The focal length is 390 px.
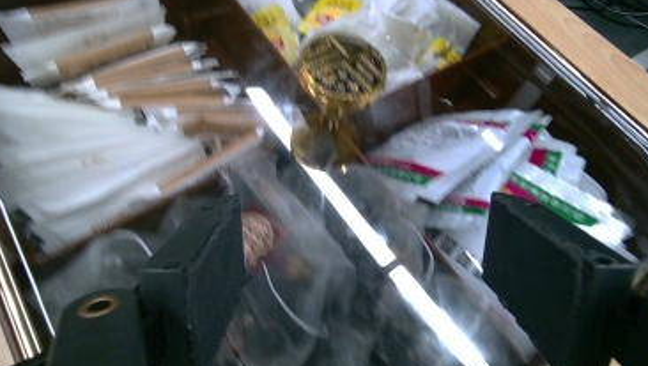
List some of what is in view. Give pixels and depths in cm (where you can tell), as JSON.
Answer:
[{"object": "clear packets", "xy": [300, 285]}, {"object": "gold knob", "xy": [342, 69], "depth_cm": 13.8}]

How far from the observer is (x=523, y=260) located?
80 mm

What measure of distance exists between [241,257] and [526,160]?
0.153m

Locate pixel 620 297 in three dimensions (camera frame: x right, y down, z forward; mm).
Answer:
(50, 20, 63)

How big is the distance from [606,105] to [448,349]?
14.9 cm

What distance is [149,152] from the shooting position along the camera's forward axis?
0.481 feet

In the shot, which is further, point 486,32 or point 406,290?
point 486,32

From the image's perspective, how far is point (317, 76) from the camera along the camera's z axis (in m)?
0.135

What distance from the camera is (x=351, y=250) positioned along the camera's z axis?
13.8cm

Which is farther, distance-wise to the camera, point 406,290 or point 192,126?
point 192,126

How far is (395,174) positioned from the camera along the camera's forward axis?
0.168 meters

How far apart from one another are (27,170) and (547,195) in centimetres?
20.9

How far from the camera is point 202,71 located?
18.7 centimetres

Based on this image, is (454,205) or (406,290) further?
(454,205)

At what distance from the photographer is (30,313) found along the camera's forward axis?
111mm

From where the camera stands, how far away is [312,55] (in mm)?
139

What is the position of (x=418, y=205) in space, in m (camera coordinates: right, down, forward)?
(0.038, 0.009, 0.151)

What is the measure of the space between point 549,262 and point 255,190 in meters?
0.100
